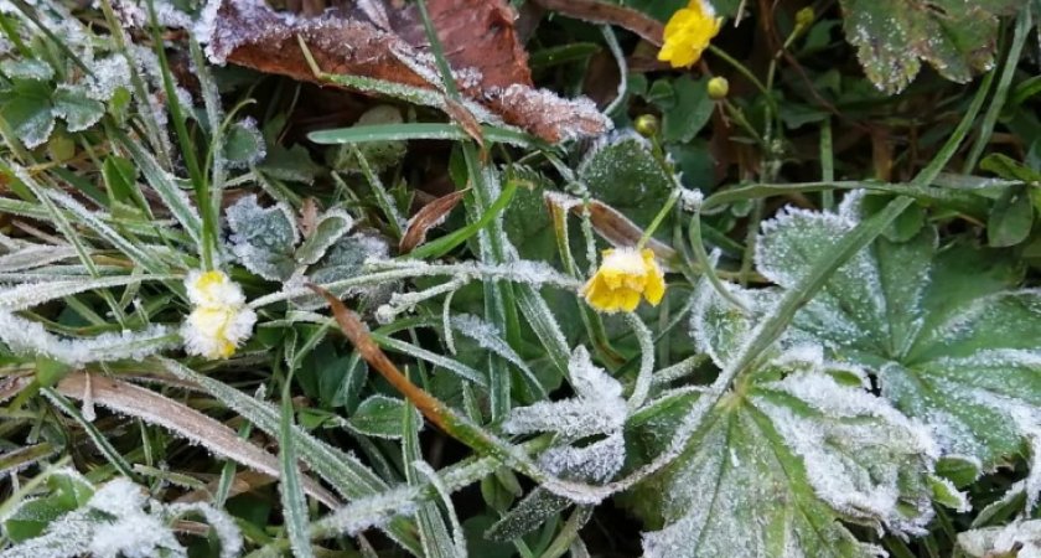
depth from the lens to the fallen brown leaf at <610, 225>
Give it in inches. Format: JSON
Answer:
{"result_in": 13.5}
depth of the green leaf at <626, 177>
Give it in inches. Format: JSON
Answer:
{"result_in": 13.8}
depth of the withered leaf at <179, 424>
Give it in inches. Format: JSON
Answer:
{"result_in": 12.7}
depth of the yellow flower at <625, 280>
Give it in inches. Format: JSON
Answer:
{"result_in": 12.2}
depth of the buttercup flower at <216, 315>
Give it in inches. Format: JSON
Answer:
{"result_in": 12.3}
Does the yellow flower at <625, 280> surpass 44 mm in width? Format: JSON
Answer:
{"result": false}
